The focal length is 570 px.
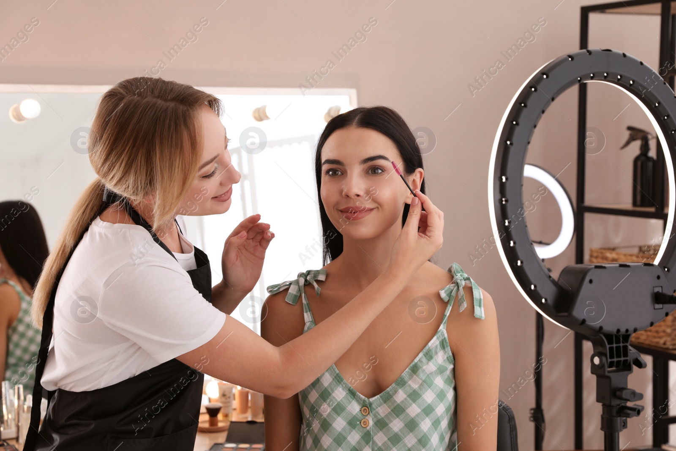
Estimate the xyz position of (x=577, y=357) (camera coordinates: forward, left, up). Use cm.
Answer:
(231, -97, -54)

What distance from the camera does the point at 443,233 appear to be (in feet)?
7.48

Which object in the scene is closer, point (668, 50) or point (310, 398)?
point (310, 398)

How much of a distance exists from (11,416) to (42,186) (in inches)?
27.7

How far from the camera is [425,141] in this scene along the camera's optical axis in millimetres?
2184

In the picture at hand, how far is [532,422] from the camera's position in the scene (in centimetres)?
248

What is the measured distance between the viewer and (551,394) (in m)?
2.52

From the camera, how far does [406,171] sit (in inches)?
49.4

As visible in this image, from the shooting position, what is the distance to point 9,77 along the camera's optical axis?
1699mm

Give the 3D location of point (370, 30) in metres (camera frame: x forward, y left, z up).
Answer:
(2.07, -0.12, 0.71)

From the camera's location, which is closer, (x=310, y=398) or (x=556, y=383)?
(x=310, y=398)

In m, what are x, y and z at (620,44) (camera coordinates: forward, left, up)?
(2.42, -1.20, 0.77)

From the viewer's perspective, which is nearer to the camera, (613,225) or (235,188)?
(235,188)

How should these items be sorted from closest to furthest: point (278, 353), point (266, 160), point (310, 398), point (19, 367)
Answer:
point (278, 353) < point (310, 398) < point (19, 367) < point (266, 160)

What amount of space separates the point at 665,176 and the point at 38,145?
7.31 feet

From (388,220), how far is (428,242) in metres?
0.23

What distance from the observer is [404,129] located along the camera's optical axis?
128cm

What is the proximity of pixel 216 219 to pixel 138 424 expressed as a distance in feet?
3.36

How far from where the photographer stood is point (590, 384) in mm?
2521

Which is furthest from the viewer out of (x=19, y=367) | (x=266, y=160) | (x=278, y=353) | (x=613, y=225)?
(x=613, y=225)

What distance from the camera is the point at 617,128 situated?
2.45 metres

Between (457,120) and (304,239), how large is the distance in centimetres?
77

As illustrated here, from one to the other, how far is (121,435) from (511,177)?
0.80 m
